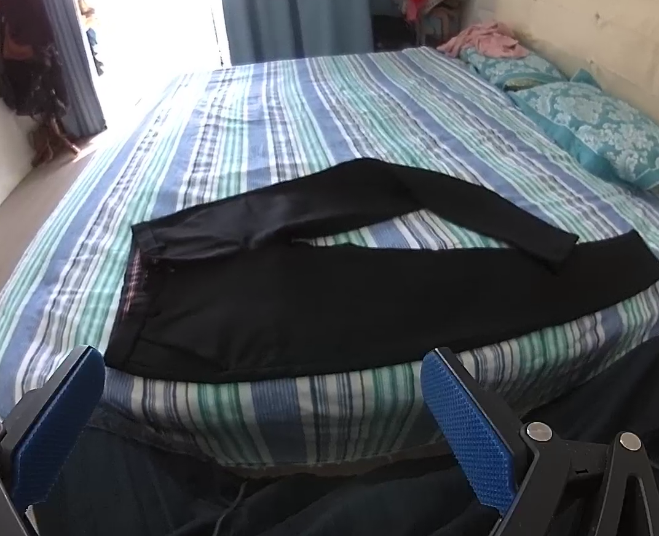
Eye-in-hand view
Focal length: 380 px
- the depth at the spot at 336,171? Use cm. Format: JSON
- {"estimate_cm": 76.4}
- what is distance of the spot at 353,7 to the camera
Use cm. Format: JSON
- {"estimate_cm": 211.7}
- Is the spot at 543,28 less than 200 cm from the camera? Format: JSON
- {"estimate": true}
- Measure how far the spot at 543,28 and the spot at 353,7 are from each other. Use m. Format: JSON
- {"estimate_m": 1.373}
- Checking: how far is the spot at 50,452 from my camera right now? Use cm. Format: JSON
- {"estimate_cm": 6.3}
